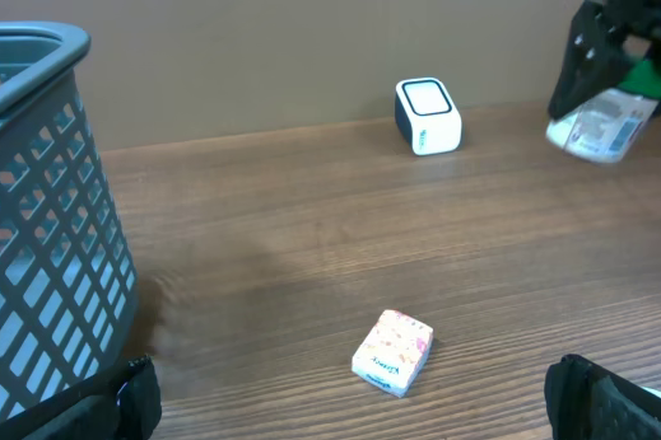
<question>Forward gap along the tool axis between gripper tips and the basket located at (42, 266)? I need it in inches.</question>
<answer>~6.5 in</answer>
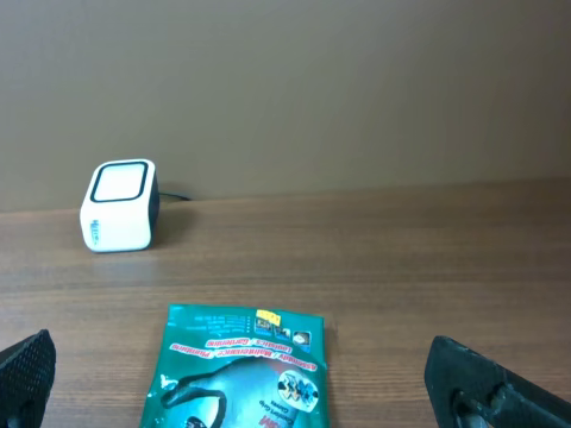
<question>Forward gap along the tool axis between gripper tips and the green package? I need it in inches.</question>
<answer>~5.3 in</answer>
